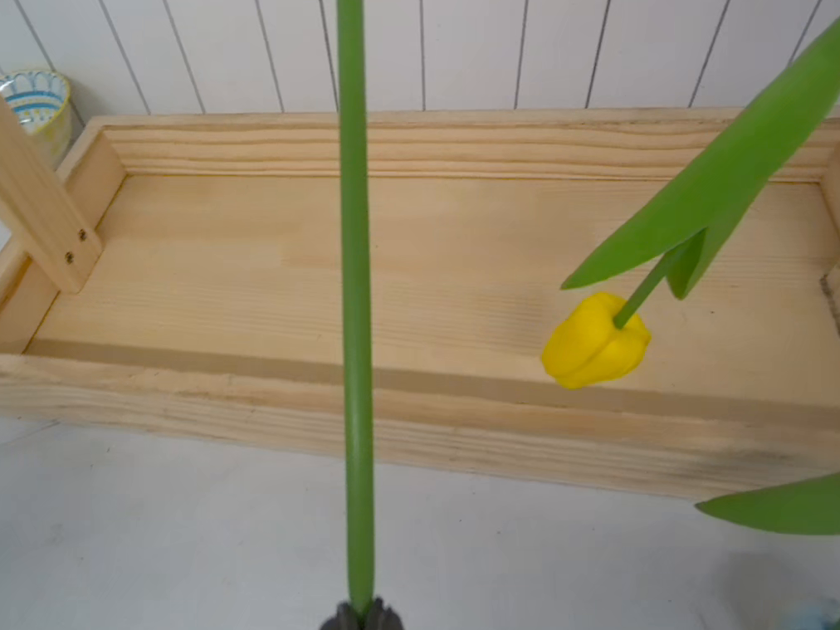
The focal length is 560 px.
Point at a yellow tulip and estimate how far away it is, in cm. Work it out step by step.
Pixel: (590, 354)
Opposite edges: (567, 318), (624, 375)
Apparent size = √((624 − 567)² + (375 − 318)²) = 81 px
Physical size ≈ 3.7 cm
Distance = focal length × physical size ÷ apparent size = 560 × 3.7 ÷ 81 = 25.6 cm
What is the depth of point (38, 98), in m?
0.515
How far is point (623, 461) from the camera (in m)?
0.270
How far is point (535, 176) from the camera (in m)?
0.421
